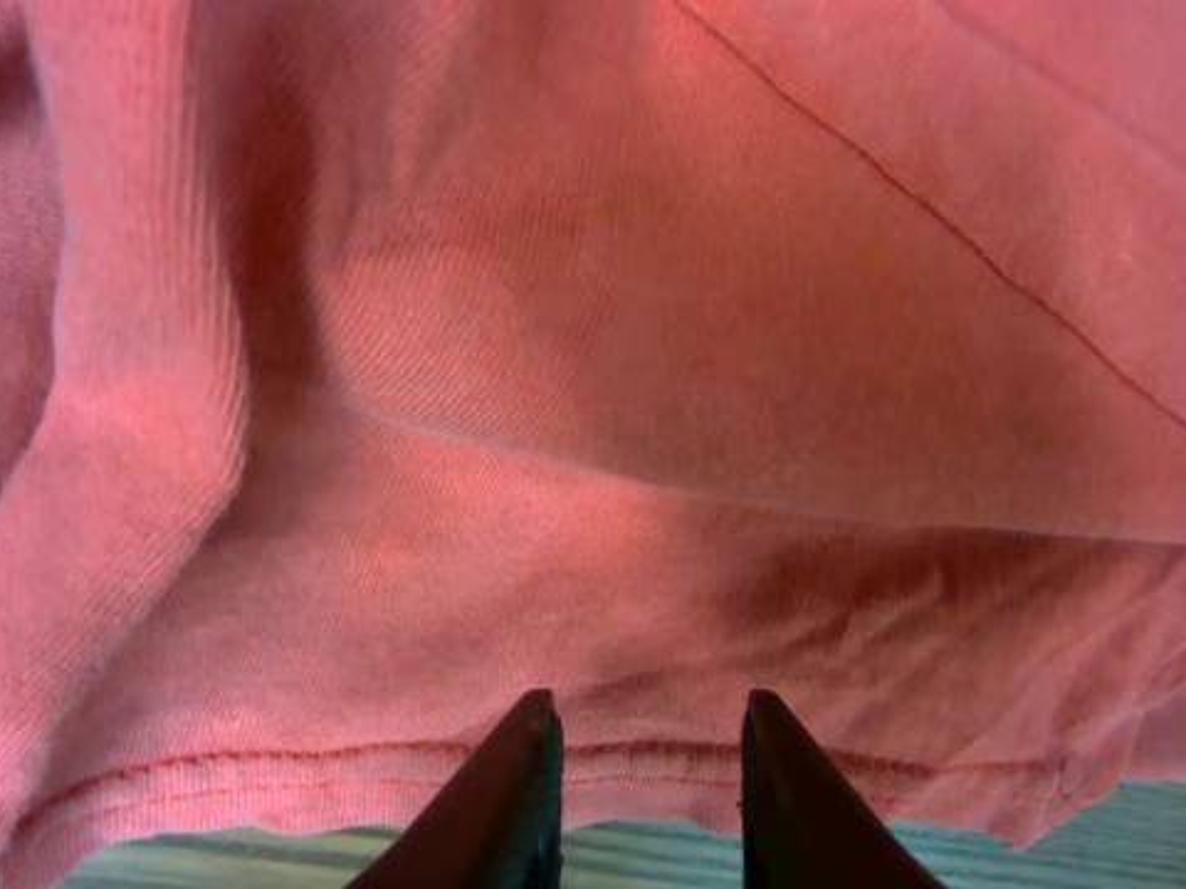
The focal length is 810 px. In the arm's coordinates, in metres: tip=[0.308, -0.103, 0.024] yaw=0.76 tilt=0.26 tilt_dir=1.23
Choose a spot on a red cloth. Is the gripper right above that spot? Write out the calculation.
Red cloth: at (648, 356)
Going straight down, the gripper lands at: (609, 606)
Error right in the picture ≈ 0.005 m
Error up in the picture ≈ 0.040 m
Picture right, in the arm's axes = (cos(yaw), sin(yaw)) = (cos(0.76), sin(0.76)) = (0.725, 0.689)
Picture up, in the arm's axes = (-sin(yaw), cos(yaw)) = (-0.689, 0.725)
Move = error right * picture right + error up * picture up = 0.005 * (0.725, 0.689) + 0.040 * (-0.689, 0.725) = (-0.024, 0.032) m
Target = tip + move = (0.308, -0.103) + (-0.024, 0.032) = (0.284, -0.071) m
Length of the move = sqrt((-0.024)^2 + 0.032^2) = 0.040 m
Lined up (within 0.02 m)? 0.040 >= 0.02, so no
